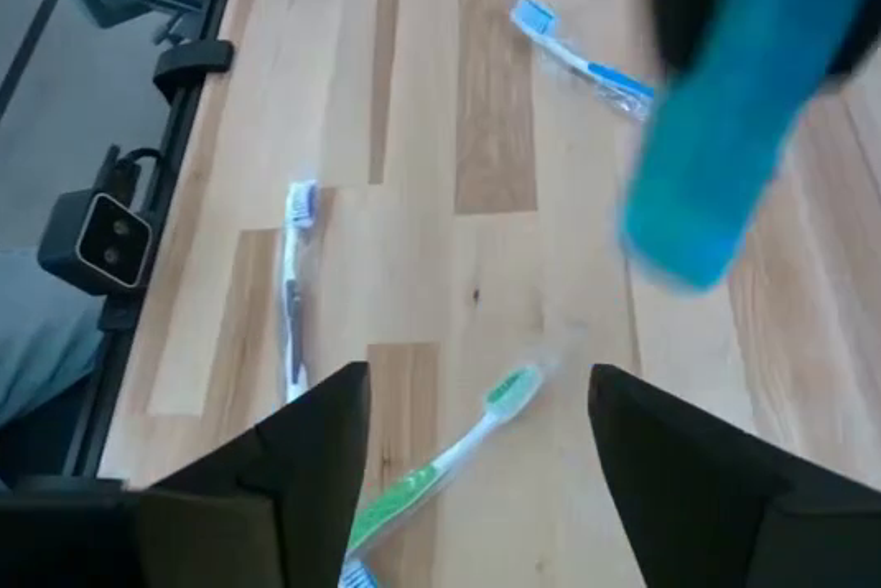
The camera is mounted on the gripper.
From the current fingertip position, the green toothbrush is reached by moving 2.3 cm right, 7.3 cm down and 11.5 cm forward.
